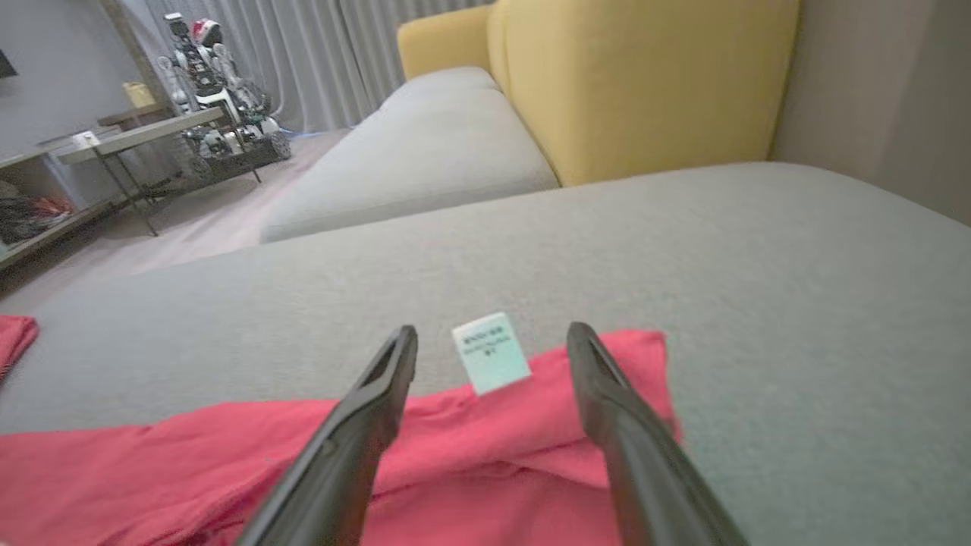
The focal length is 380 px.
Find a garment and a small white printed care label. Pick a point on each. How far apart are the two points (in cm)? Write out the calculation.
Garment: at (490, 471), depth ≈ 16.0 cm
Small white printed care label: at (494, 359), depth ≈ 16.1 cm
Offset in the image plane ≈ 4.8 cm
Depth offset = 16.1 - 16.0 = 0.1 cm
Total distance = sqrt(offset in the image plane^2 + depth offset^2) = sqrt(4.8^2 + 0.1^2) = 4.8 cm
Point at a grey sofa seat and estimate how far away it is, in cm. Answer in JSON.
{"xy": [797, 275], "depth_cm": 24.9}
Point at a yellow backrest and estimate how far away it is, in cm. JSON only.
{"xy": [642, 80], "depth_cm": 49.6}
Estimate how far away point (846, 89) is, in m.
0.43
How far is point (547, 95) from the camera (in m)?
0.69
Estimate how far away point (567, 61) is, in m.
0.53
